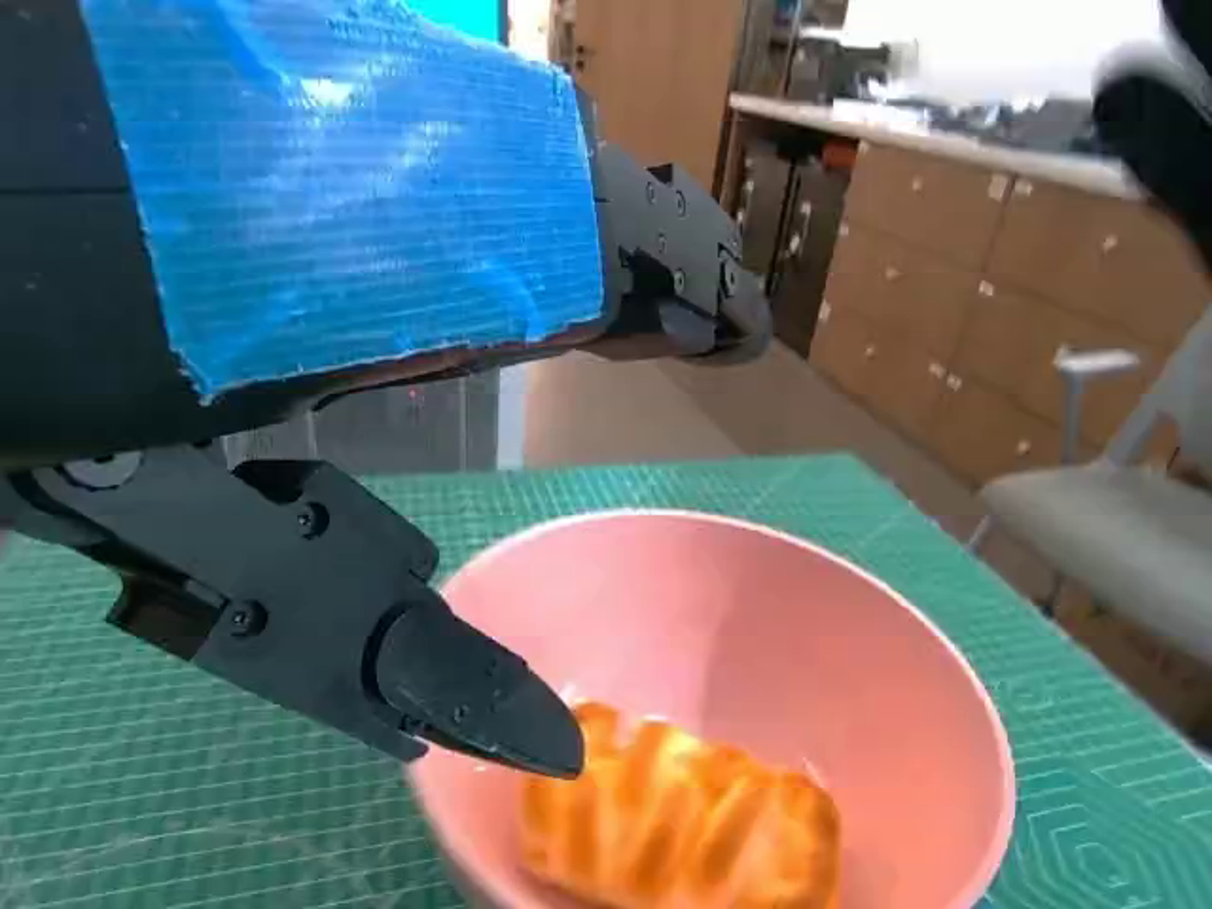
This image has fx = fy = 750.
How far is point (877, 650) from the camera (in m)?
0.295
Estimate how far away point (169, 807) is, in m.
0.281
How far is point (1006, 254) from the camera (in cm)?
184.2
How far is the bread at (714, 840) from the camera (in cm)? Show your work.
Physical size ≈ 10.1 cm
Endpoints: (524, 779), (839, 880)
Size in pixels = √((839 − 524)² + (880 − 779)²) = 331 px
Depth = focal length × physical size ÷ size in pixels = 750 × 10.1 ÷ 331 = 22.9 cm
